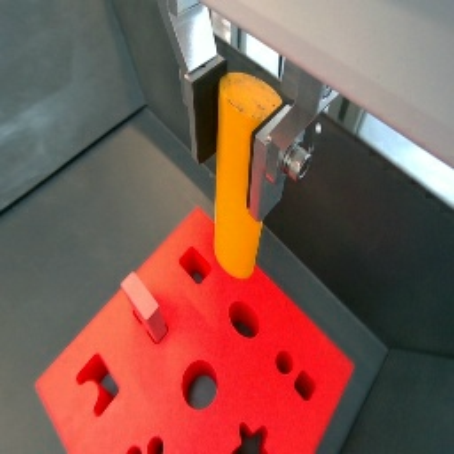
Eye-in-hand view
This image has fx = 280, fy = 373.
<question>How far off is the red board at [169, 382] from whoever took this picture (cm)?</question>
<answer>27.6 cm.</answer>
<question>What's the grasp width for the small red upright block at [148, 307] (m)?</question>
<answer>0.023 m.</answer>
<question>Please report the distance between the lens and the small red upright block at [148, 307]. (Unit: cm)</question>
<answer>25.5 cm.</answer>
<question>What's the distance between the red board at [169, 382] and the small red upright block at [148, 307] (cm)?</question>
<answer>6.6 cm.</answer>
